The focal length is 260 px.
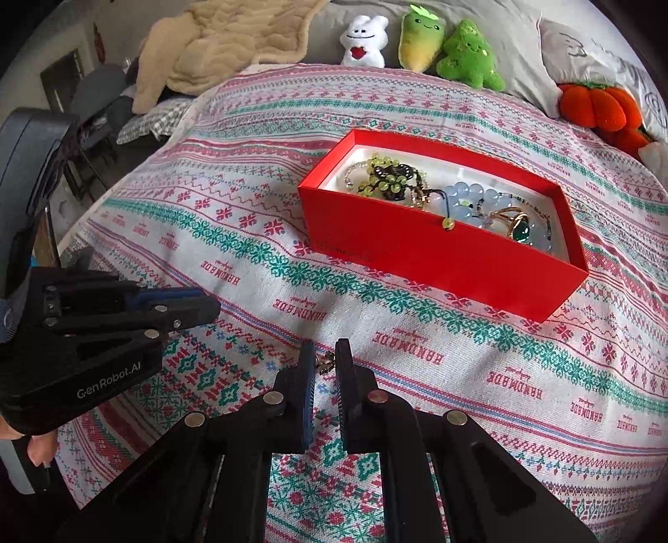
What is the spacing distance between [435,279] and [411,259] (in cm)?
2.1

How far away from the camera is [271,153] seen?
0.252m

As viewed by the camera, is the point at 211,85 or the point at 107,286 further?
the point at 211,85

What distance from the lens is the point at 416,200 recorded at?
15.2 centimetres

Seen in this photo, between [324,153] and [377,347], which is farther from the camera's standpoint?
[324,153]

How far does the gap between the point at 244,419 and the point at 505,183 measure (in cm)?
21.8

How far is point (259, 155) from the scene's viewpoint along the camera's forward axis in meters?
0.252

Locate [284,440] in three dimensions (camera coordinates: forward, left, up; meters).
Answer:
(0.062, 0.012, -0.045)

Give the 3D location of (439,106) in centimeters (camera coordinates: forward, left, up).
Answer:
(29.3, -17.0, 26.5)

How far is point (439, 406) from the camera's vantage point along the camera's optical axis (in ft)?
0.381

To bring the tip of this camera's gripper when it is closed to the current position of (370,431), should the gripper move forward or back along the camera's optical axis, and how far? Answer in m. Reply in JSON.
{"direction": "back", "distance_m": 0.062}

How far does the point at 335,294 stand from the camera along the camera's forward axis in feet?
0.524

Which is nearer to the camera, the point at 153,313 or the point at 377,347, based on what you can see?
the point at 153,313

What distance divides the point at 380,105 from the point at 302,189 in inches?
11.73

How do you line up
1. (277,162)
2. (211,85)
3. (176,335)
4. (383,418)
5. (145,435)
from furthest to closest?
(211,85), (277,162), (176,335), (145,435), (383,418)

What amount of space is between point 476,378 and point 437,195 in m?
0.116

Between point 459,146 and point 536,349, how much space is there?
22.1cm

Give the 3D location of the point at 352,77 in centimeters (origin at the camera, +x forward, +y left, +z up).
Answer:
(35.7, -4.7, 37.2)

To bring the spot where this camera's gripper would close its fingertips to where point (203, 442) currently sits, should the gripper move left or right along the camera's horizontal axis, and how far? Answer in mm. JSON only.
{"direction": "left", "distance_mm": 36}

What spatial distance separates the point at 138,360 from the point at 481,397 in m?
0.166

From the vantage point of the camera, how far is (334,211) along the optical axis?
0.150 metres

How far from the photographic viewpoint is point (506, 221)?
0.128m

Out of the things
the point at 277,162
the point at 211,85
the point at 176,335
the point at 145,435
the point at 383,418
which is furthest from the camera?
the point at 211,85

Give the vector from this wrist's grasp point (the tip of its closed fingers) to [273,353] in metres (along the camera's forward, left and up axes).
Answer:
(0.016, 0.032, -0.006)

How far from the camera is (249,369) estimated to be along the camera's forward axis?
0.455ft

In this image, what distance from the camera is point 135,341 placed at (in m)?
0.080

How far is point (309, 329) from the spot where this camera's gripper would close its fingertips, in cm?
2.6
